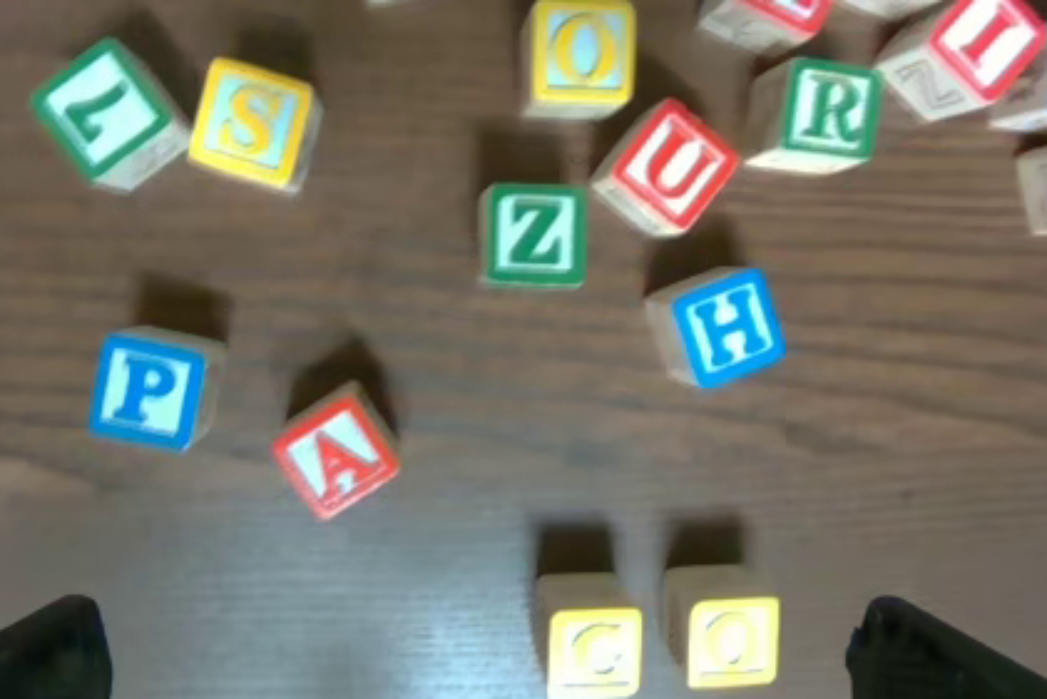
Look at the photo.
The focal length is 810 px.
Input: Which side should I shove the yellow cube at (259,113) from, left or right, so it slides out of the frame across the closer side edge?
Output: right
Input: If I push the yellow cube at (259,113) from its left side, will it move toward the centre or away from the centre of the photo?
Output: toward the centre
